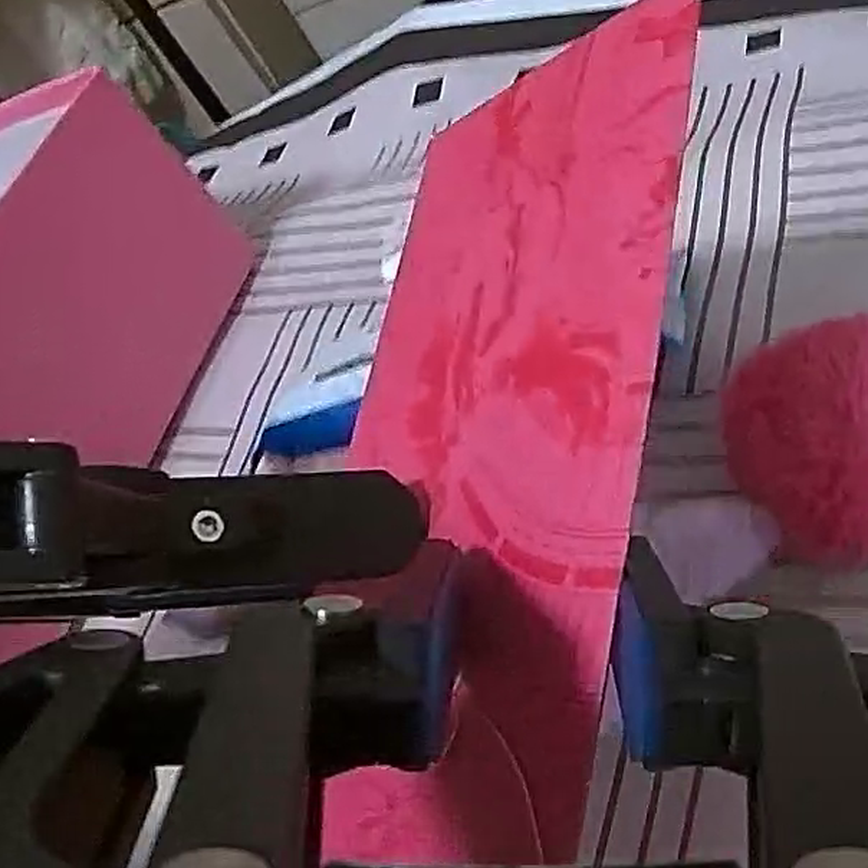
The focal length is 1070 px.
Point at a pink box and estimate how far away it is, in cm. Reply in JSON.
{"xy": [74, 273], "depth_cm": 36.3}
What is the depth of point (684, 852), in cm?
21.4
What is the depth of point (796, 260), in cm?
32.3
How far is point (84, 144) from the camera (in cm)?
37.1
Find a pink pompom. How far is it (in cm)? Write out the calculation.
Position in the image: (839, 417)
Edges: (839, 318), (839, 566)
Apparent size = 566 − 318 = 248 px
True size ≈ 5.8 cm
Depth = focal length × true size ÷ apparent size = 1070 × 5.8 ÷ 248 = 25.0 cm
